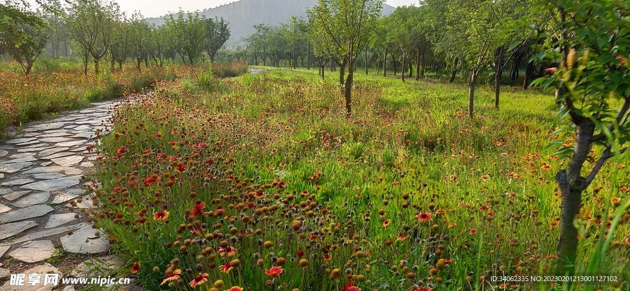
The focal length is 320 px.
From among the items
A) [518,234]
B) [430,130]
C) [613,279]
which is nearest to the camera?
[613,279]

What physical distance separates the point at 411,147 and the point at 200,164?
3818 mm

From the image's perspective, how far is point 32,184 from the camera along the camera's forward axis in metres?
3.99

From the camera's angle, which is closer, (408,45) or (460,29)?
(460,29)

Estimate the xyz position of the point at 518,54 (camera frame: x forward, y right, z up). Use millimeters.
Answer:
(20125, 13029, 5797)

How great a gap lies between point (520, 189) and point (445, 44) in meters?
18.9

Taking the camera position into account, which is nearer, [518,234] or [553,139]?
[518,234]

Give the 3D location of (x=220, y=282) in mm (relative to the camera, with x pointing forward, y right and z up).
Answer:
(1277, -383, -553)

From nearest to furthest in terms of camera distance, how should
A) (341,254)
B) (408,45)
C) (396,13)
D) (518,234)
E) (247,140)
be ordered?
(341,254)
(518,234)
(247,140)
(408,45)
(396,13)

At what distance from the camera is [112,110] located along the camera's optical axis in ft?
28.6

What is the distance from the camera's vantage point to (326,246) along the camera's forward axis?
1769 mm

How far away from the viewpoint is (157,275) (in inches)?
83.0

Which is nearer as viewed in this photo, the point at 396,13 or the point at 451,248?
the point at 451,248

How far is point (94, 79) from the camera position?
514 inches

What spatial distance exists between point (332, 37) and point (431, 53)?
75.7 ft

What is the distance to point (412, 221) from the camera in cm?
271

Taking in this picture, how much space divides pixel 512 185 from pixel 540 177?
1.07ft

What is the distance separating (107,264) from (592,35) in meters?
3.13

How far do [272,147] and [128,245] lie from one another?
2865mm

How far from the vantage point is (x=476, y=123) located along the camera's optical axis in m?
7.02

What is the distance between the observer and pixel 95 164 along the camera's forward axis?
3.86 meters

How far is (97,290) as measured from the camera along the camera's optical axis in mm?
2070

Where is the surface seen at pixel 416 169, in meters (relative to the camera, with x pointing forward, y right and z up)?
(4.30, 1.38, -0.32)
